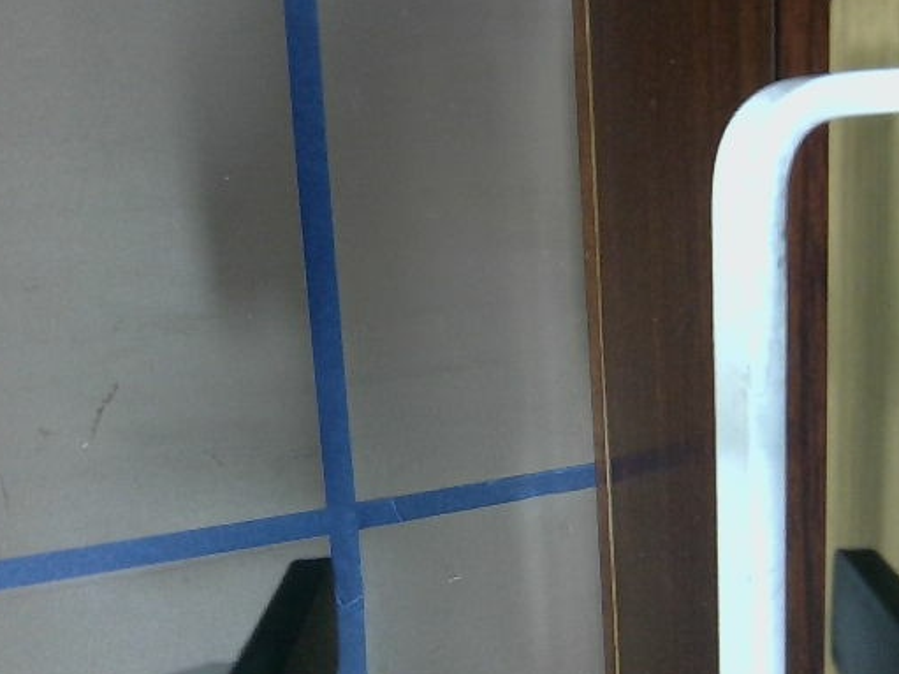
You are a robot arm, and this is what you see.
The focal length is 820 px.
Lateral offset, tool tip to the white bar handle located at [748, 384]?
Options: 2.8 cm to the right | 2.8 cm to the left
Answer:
2.8 cm to the right
